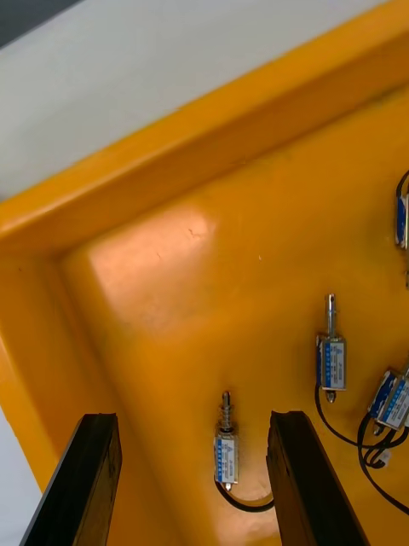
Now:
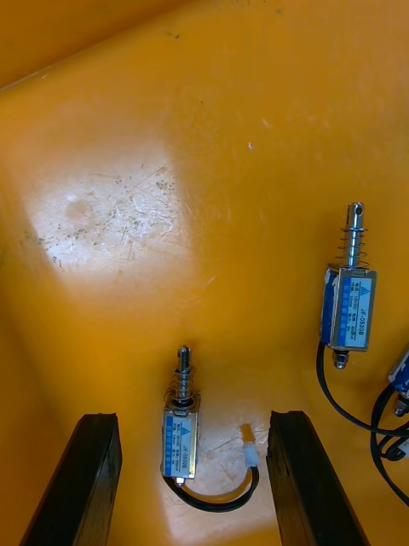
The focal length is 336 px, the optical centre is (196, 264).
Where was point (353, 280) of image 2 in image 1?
[331, 344]
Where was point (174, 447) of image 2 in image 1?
[223, 461]
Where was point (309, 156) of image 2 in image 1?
[298, 264]
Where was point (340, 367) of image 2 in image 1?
[331, 401]
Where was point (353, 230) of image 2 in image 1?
[329, 312]
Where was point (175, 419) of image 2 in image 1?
[222, 441]
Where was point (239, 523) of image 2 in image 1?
[271, 520]
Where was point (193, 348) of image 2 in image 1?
[232, 393]
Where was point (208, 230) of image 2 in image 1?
[236, 314]
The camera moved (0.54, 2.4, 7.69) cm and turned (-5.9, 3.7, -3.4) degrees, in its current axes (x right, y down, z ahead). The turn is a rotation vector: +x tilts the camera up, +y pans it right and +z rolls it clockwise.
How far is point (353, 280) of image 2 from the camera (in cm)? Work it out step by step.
In image 1: (331, 344)
Lens distortion: small
Corrected for the turn = (331, 344) rotated by (5.9, -3.7, 3.4) degrees = (300, 314)
Parallax in x = 300 − 353 = -53 px
Pixels from centre = 300 − 196 = 104 px
Depth = (focal length × move right − pixels from centre × move ahead) ÷ parallax = (336 × 0.54 − 104 × 7.69) ÷ (-53) = (181.44 − 799.76) ÷ (-53) = -618.32 ÷ (-53) = 11.7 cm
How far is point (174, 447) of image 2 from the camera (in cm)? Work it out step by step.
In image 1: (223, 461)
Lens distortion: small
Corrected for the turn = (223, 461) rotated by (5.9, -3.7, 3.4) degrees = (190, 417)
Parallax in y = 417 − 447 = -30 px
Pixels from centre = 417 − 264 = 153 px
Depth = (focal length × move down − pixels from centre × move ahead) ÷ parallax = (336 × 2.4 − 153 × 7.69) ÷ (-30) = (806.4 − 1176.57) ÷ (-30) = -370.17 ÷ (-30) = 12.3 cm
